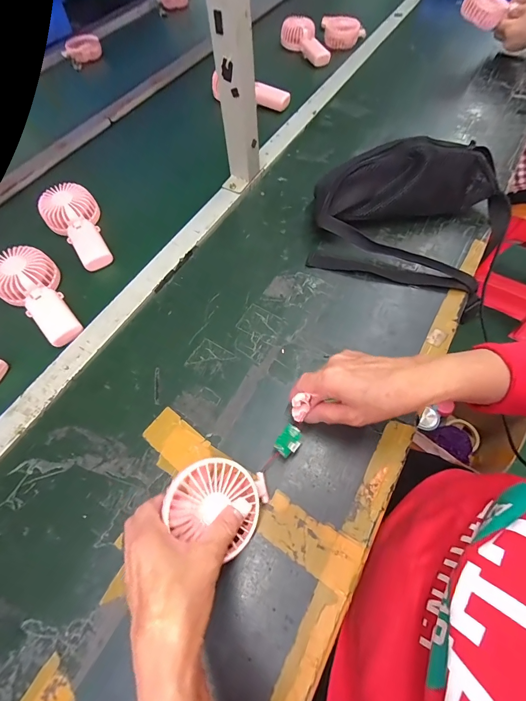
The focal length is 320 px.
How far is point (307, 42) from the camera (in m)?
0.76
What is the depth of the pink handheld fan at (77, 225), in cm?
51.9
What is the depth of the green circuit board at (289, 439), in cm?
33.9
